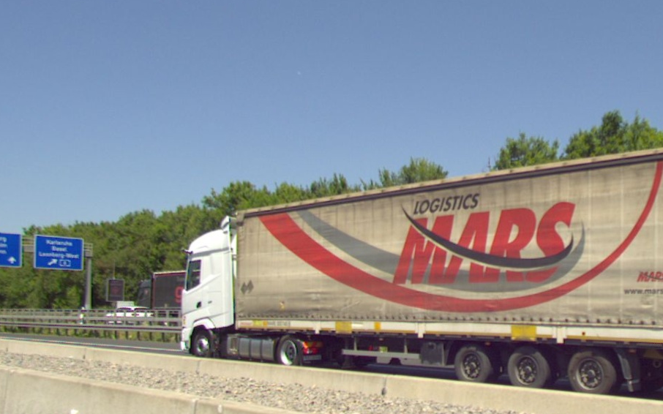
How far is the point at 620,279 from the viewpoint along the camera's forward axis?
36.9 feet

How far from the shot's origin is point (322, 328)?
16.9m

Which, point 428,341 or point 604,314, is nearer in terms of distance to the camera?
point 604,314

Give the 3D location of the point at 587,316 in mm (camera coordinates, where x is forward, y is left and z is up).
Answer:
(11606, -4271, -1741)

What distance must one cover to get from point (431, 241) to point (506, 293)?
213cm

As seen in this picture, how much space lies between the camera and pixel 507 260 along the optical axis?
42.8 ft

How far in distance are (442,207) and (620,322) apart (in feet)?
14.6

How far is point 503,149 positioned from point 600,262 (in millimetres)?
43898

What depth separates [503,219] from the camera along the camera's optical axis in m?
13.2

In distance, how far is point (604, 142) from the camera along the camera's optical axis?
49.1 metres

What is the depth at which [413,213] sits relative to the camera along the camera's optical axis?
49.3ft

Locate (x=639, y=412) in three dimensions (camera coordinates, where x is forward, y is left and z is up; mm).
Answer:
(10336, -4678, -3019)

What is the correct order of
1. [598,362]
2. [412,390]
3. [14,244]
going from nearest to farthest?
[598,362], [412,390], [14,244]

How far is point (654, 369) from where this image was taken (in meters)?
11.2

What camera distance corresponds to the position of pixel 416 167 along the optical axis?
2484 inches

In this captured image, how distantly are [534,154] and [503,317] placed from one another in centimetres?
4266

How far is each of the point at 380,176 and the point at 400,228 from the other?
155 feet

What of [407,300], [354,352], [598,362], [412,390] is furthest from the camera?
[354,352]

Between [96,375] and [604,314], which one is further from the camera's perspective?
[604,314]

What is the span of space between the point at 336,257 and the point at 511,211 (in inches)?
192

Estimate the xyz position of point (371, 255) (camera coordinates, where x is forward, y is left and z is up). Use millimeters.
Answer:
(15839, -889, -1010)

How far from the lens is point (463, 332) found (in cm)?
1362

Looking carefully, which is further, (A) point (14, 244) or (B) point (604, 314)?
(A) point (14, 244)
